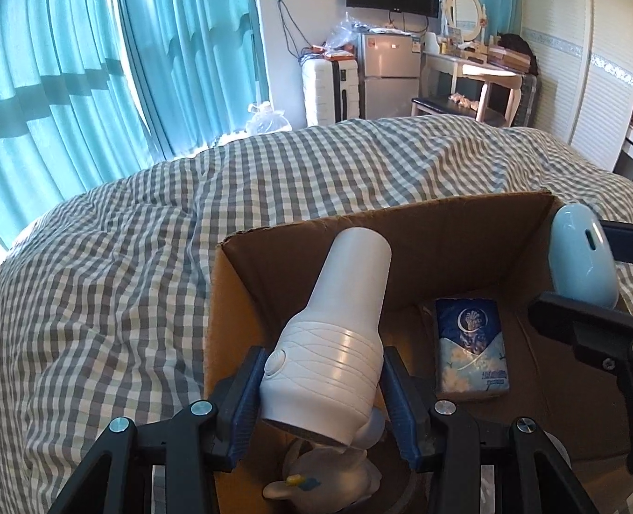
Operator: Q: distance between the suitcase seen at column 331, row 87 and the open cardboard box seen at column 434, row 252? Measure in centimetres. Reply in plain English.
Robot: The actual distance between the suitcase seen at column 331, row 87 and the open cardboard box seen at column 434, row 252 is close to 164.1 centimetres.
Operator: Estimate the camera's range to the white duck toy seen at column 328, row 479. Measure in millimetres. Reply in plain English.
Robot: The white duck toy seen at column 328, row 479 is at a depth of 97 millimetres.
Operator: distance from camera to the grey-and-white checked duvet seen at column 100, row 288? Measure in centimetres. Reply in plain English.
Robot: From the viewpoint of this photo, the grey-and-white checked duvet seen at column 100, row 288 is 22.6 centimetres away.
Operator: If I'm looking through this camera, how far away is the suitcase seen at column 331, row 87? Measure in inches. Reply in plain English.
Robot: The estimated depth of the suitcase seen at column 331, row 87 from the camera is 58.2 inches.
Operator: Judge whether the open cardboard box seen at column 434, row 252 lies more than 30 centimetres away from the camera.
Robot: no
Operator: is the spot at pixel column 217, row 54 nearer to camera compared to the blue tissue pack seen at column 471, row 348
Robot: no
